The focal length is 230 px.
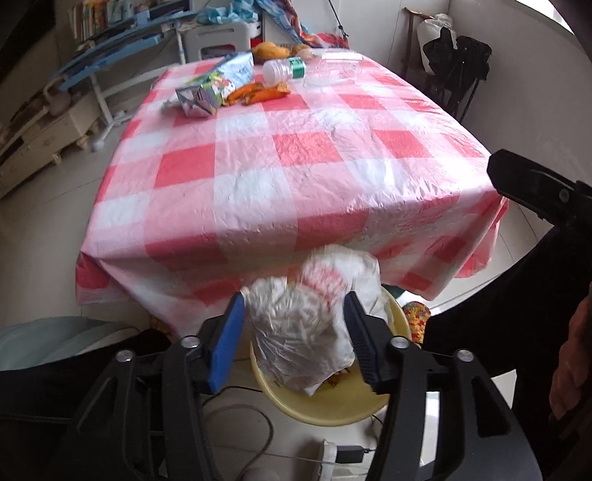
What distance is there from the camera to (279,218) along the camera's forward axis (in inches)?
6.24

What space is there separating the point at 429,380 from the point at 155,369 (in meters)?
0.095

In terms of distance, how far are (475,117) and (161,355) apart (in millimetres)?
1568

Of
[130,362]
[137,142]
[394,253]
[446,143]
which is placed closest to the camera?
[130,362]

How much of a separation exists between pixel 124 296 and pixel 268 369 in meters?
0.166

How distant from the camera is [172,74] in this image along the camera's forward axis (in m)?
0.334

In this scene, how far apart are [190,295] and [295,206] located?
0.163 meters

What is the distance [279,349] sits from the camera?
0.419ft

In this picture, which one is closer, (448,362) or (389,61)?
(448,362)

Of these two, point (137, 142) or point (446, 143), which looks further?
point (446, 143)

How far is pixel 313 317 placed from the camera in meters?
0.124

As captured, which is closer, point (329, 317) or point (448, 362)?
point (448, 362)

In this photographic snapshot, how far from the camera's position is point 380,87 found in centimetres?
31.9

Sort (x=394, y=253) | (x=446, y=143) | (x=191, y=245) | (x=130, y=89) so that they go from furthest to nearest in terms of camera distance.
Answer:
(x=130, y=89)
(x=394, y=253)
(x=446, y=143)
(x=191, y=245)

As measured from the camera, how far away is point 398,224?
0.647 ft

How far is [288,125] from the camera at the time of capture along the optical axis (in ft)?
0.742

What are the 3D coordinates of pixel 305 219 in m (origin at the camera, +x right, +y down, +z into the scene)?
(0.007, -0.015, 0.162)

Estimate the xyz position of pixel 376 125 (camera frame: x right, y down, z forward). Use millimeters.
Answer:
(95, -134, 238)

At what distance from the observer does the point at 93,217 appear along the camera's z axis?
148mm

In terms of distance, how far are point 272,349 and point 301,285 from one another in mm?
43

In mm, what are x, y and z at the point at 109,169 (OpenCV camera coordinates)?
(-198, -75, 181)

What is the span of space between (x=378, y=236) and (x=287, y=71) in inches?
9.57

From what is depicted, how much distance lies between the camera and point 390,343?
7.4cm
